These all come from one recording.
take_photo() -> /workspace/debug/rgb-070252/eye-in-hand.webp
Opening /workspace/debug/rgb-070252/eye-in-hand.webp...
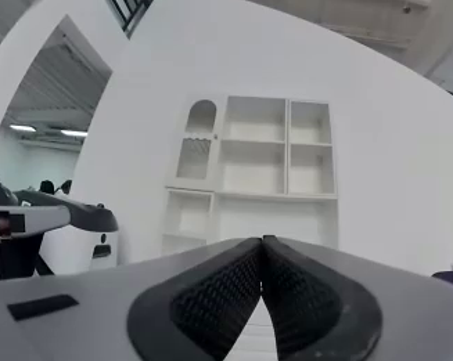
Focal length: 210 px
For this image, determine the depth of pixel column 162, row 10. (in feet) around 6.3 feet
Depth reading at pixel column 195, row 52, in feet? around 5.5 feet
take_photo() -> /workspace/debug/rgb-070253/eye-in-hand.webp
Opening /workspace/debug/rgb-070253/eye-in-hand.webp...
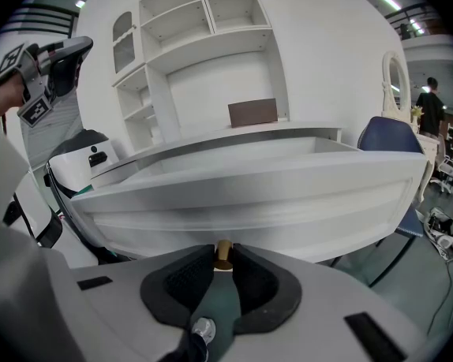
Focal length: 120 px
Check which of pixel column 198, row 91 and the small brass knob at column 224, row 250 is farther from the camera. pixel column 198, row 91
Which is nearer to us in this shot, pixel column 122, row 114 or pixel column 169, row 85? pixel column 122, row 114
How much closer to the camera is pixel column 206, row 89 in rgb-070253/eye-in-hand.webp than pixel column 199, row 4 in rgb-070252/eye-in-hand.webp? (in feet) 3.9 feet
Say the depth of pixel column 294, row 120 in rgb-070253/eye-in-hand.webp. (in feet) around 1.7 feet
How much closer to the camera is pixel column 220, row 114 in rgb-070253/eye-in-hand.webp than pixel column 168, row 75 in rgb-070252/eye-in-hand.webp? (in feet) 3.0 feet
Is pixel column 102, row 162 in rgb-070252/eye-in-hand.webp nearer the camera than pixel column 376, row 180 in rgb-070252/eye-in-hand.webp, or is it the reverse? pixel column 376, row 180 in rgb-070252/eye-in-hand.webp
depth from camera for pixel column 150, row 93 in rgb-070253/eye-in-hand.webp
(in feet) around 1.6 feet
